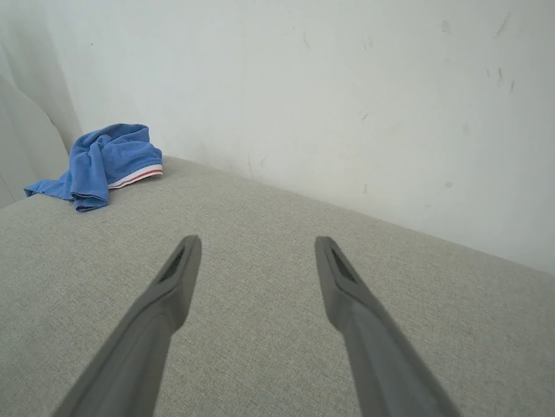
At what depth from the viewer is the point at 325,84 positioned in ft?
1.64

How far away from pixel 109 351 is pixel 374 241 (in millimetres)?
359

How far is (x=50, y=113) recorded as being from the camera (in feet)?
3.60

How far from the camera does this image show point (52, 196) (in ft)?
1.53

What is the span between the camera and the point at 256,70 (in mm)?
554

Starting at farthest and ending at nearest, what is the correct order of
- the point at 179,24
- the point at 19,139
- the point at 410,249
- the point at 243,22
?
1. the point at 19,139
2. the point at 179,24
3. the point at 243,22
4. the point at 410,249

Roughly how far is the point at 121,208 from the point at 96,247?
0.09 metres

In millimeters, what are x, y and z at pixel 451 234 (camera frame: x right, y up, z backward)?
(297, -44, -492)

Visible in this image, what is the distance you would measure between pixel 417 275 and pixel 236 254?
8.11 inches

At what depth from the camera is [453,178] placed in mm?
458

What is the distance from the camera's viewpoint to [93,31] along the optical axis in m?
0.75

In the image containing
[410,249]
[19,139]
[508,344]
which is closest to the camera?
[508,344]

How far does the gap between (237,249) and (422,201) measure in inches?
13.50

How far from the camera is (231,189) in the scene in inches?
19.39

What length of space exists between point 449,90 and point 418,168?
119 millimetres

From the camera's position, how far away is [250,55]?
1.802 feet

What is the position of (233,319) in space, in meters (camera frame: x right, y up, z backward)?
(-0.041, -0.102, -0.253)

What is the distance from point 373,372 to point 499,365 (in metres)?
0.25

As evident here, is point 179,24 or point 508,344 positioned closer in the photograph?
point 508,344

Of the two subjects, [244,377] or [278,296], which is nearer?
[244,377]

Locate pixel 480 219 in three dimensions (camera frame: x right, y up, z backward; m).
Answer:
(0.321, -0.018, -0.460)

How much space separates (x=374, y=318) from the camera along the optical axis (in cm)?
7.3

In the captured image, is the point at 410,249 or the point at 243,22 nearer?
the point at 410,249
